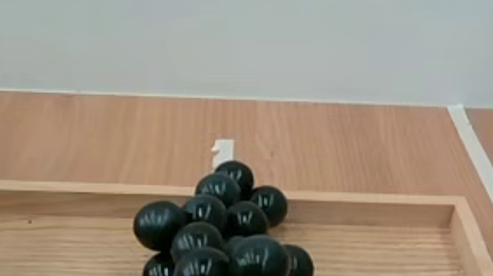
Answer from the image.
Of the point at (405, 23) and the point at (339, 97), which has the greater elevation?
the point at (405, 23)
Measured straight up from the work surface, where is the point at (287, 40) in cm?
approximately 4.4 centimetres
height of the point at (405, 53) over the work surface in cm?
approximately 3.9 centimetres
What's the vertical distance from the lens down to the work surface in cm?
approximately 21.9 centimetres
